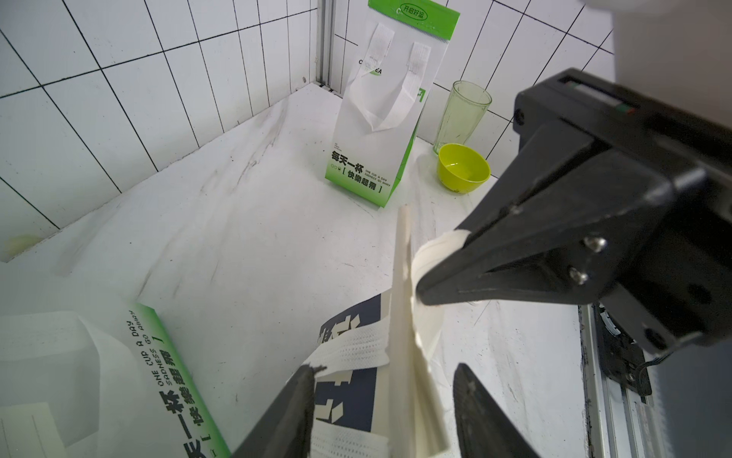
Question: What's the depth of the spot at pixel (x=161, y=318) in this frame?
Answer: 28.6 cm.

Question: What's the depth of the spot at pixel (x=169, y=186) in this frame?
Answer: 38.4 cm.

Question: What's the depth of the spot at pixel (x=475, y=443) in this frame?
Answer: 7.2 cm.

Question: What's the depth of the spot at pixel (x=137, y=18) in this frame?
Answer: 31.4 cm.

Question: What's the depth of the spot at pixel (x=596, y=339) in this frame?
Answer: 40.7 cm.

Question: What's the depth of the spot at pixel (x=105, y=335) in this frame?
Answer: 17.0 cm.

